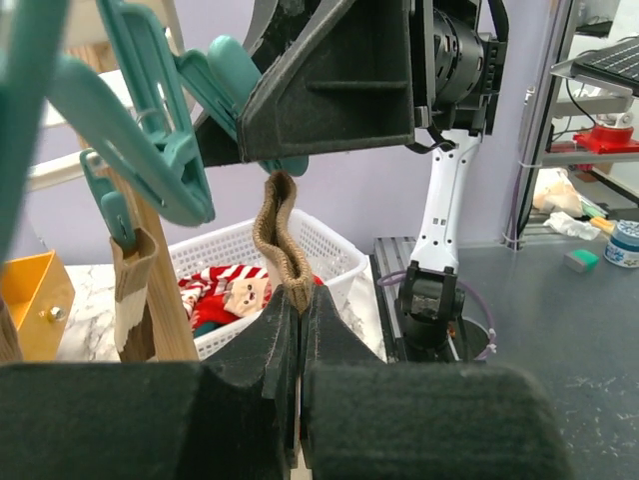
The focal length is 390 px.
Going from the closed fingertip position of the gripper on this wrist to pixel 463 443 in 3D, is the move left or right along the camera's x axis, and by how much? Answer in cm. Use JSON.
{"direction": "right", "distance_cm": 1.8}

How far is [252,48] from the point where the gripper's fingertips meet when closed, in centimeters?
10.3

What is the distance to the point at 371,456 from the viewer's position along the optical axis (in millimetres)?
30

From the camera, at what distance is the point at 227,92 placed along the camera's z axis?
0.415ft

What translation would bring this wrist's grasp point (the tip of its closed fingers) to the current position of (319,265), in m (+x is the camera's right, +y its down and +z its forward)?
(0.001, 0.021, 0.620)

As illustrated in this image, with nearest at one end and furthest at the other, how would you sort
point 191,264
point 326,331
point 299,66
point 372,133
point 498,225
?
point 326,331, point 299,66, point 372,133, point 191,264, point 498,225

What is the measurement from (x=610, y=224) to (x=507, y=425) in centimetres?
103.4

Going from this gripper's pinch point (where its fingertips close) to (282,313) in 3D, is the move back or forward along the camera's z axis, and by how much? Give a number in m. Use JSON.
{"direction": "back", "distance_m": 0.041}

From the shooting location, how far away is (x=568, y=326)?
63.8cm

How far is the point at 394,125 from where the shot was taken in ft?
0.545

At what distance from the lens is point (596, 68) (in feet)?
1.917

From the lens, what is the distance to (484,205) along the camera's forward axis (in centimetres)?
82.2

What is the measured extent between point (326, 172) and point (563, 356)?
522 millimetres

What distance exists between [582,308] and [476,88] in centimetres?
56.6

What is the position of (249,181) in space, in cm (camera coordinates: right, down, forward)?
(-15.0, -12.9, 79.8)

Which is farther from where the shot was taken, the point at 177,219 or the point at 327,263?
the point at 327,263

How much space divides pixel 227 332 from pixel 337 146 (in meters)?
0.432

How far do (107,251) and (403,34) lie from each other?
2.967ft

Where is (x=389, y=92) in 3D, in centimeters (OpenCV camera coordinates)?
(2.8, -6.4, 16.3)

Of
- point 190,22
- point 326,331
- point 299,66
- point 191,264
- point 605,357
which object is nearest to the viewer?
point 326,331

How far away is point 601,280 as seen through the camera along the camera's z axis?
0.732 m

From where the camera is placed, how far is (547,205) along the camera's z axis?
92.8 cm

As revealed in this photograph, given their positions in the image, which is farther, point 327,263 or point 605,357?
point 327,263

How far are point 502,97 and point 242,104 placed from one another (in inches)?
28.00

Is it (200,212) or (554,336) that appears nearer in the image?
(200,212)

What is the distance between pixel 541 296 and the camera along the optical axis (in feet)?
2.304

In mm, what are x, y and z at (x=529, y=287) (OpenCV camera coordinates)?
(386, 79, 726)
